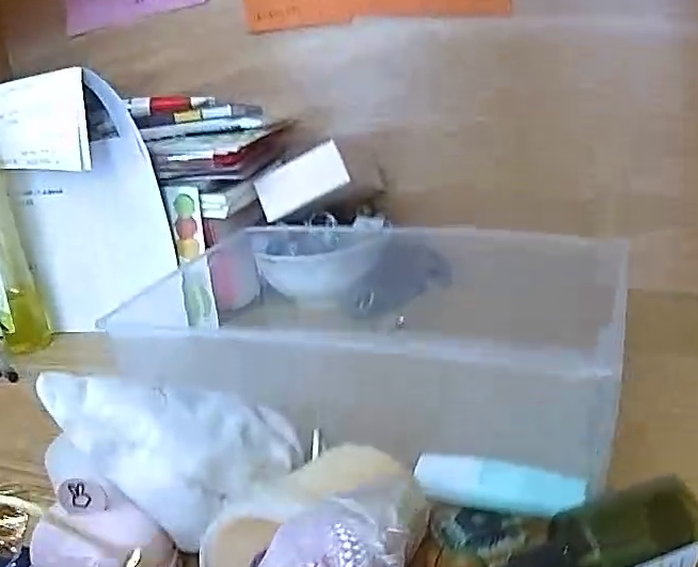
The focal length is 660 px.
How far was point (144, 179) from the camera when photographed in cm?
44.8

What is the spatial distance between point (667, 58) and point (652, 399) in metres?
0.252

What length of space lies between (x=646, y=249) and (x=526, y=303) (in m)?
0.150

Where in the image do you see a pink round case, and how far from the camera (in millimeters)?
(102,561), 218 millimeters

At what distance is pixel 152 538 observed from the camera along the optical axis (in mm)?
232

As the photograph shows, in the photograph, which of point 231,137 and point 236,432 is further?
point 231,137

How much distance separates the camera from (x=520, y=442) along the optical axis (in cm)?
25.8

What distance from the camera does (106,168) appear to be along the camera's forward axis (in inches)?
17.86

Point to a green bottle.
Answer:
(605, 555)

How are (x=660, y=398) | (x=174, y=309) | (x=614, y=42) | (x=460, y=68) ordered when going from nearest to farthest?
(x=660, y=398) → (x=174, y=309) → (x=614, y=42) → (x=460, y=68)

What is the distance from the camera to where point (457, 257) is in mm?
407

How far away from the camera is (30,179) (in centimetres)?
48.7

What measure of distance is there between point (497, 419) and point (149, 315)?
0.210 meters

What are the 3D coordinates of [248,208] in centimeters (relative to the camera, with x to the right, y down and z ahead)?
(-7.4, -5.7, 49.2)

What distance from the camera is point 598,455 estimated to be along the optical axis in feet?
0.799

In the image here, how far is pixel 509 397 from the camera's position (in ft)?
0.826

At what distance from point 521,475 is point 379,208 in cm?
32.3

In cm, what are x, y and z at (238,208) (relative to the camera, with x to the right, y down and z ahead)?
(-7.9, -5.6, 47.8)

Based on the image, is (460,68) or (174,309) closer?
(174,309)
